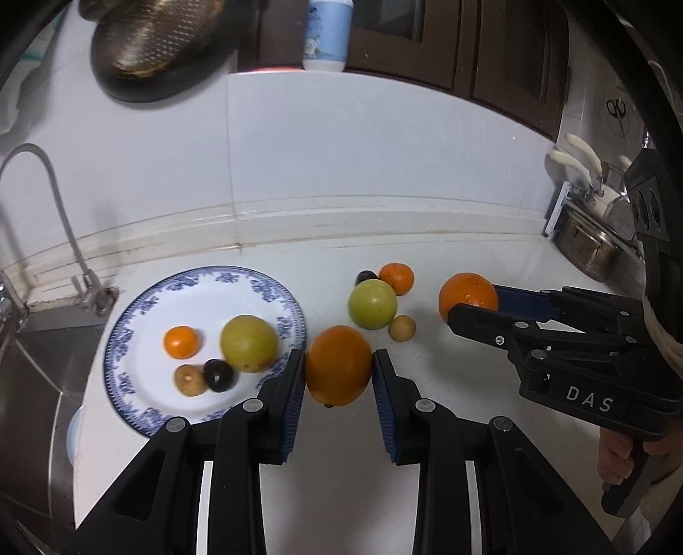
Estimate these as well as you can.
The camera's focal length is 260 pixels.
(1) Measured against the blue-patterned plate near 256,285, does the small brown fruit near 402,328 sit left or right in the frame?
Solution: Right.
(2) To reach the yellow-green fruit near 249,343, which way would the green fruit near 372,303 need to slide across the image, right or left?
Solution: Left.
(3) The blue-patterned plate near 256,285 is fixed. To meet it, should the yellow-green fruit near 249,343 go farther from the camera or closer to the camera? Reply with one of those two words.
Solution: Farther.
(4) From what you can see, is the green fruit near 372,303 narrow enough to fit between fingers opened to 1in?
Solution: No.
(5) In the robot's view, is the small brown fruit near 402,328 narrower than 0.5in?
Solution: No.
